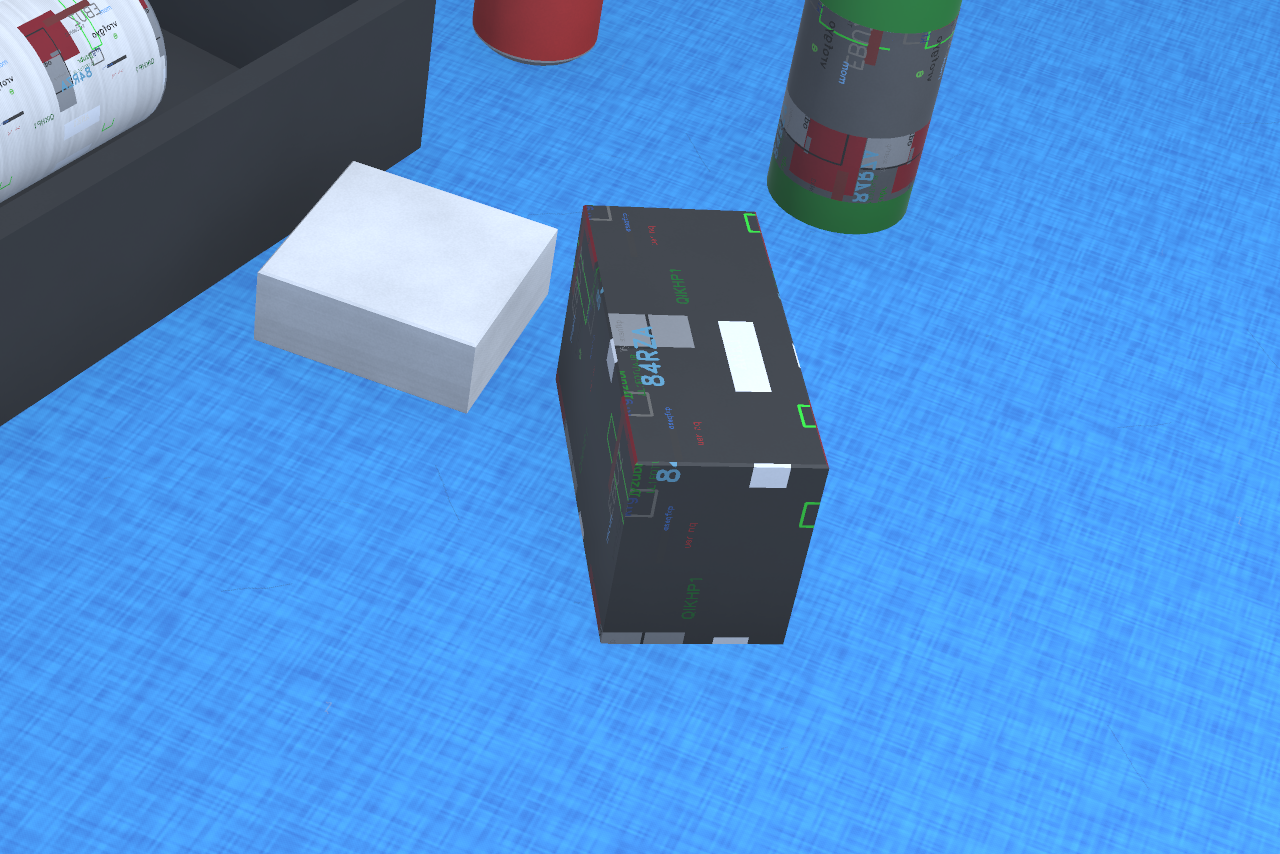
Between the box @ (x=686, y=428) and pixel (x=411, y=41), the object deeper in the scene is pixel (x=411, y=41).
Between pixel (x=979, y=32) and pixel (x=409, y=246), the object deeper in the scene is pixel (x=979, y=32).
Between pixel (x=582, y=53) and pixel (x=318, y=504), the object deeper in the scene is pixel (x=582, y=53).
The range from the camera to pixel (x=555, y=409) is 0.85 metres.
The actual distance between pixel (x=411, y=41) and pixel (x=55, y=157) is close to 0.14 metres.
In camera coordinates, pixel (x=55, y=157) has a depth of 0.87 metres.
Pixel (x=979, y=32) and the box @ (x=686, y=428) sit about 0.42 metres from each other.
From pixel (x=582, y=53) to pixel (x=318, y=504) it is 0.30 metres.
